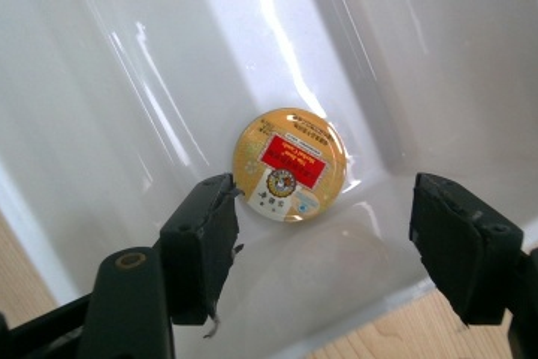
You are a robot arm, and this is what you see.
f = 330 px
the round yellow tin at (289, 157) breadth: 7.2 cm.
